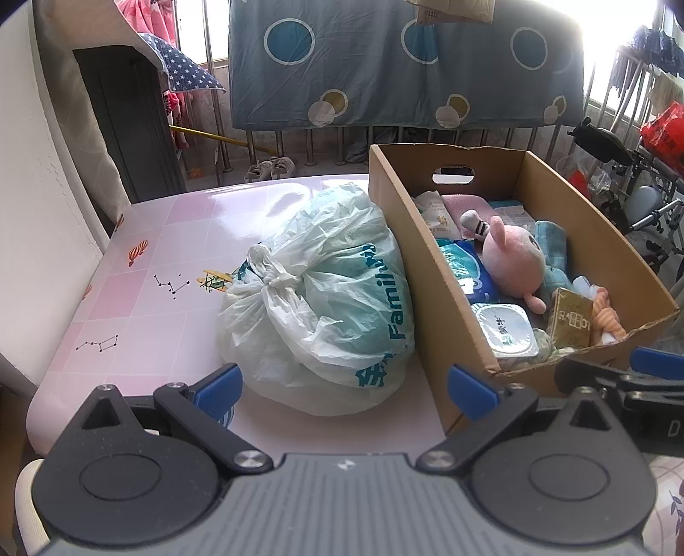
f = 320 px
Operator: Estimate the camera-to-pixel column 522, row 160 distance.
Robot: 45.8 cm
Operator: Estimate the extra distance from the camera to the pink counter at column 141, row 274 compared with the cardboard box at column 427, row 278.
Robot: 16.1 cm
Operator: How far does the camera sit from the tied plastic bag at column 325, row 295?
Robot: 28.0 cm
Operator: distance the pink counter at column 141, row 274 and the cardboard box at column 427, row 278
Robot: 42.0 cm
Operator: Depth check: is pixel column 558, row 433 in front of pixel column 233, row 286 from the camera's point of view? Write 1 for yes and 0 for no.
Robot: 1
